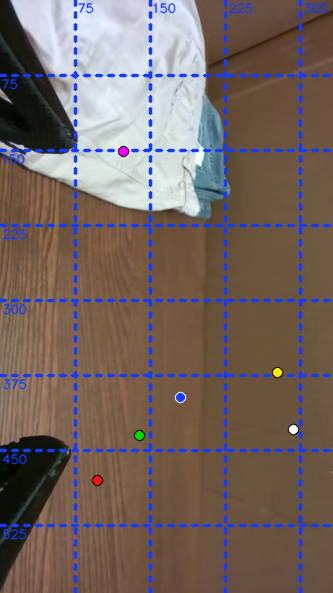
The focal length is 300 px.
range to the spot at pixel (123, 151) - 35 cm
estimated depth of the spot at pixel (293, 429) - 53 cm
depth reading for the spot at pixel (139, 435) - 43 cm
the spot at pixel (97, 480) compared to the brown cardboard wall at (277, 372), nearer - the spot at pixel (97, 480)
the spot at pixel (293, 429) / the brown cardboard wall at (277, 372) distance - 10 cm
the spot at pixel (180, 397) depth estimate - 54 cm
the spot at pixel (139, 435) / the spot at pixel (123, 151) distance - 38 cm
